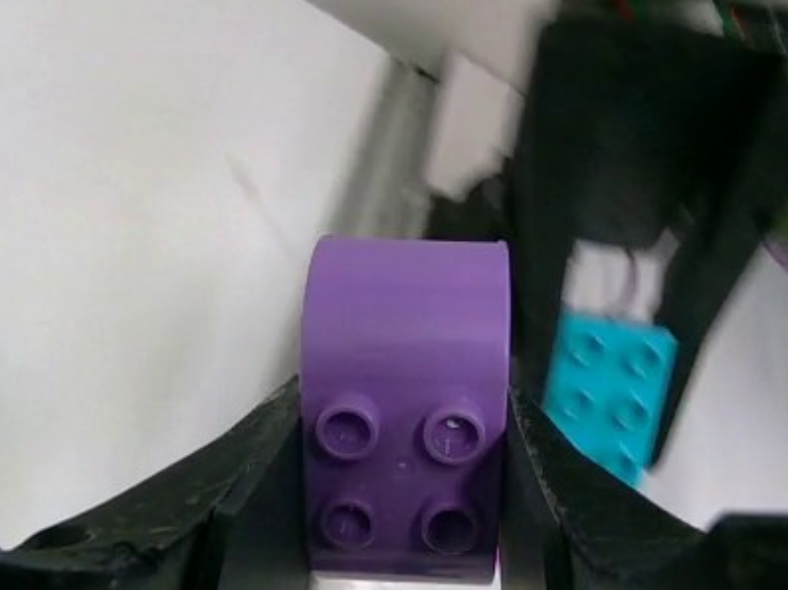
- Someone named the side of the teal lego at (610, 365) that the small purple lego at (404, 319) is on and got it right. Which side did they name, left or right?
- Left
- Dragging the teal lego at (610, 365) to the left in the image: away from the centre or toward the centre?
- Toward the centre
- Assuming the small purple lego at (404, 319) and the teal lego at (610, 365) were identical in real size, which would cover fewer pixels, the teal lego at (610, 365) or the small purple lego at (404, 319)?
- The teal lego
